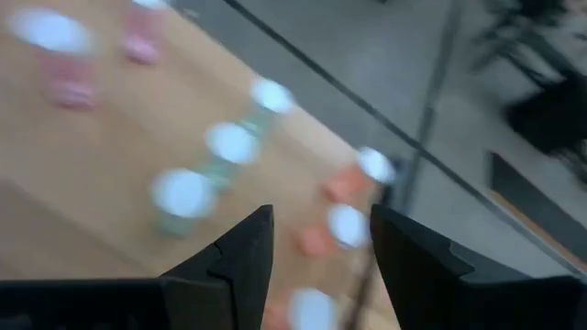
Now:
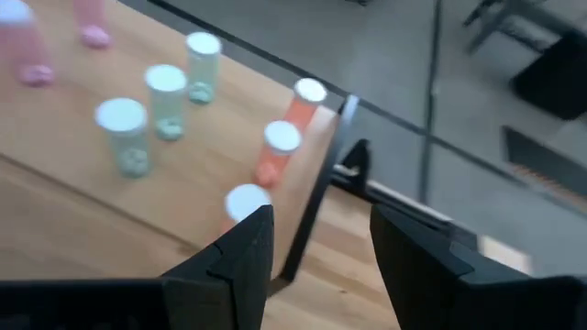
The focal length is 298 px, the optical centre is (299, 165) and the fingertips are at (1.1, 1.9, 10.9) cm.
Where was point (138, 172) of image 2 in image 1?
[179, 235]
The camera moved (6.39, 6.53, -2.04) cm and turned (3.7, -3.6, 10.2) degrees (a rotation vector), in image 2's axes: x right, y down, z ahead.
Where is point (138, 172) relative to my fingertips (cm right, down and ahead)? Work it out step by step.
Same point in image 1: (179, 235)
Lens distortion: small
Corrected for the turn = (179, 235) rotated by (-3.7, 3.6, -10.2) degrees = (214, 272)
Disparity in y = 272 − 172 = 100 px
Pixels from centre = 272 − 165 = 107 px
Depth = (focal length × move down − pixels from centre × move ahead) ÷ disparity = (298 × 6.53 − 107 × (-2.04)) ÷ 100 = (1945.94 − (-218.28)) ÷ 100 = 2164.22 ÷ 100 = 21.6 cm
Right of the camera = (x − centre x) × depth ÷ focal length = (138 − 299) × 21.6 ÷ 298 = -11.7 cm
Down from the camera = (y − centre y) × depth ÷ focal length = (172 − 165) × 21.6 ÷ 298 = 0.5 cm
From the fingertips = (right, down, depth) − fingertips = (-11.7, 0.5, 21.6) − (1.1, 1.9, 10.9) = (-12.8, -1.4, 10.7) cm
Would closing now pinch that exact spot? no
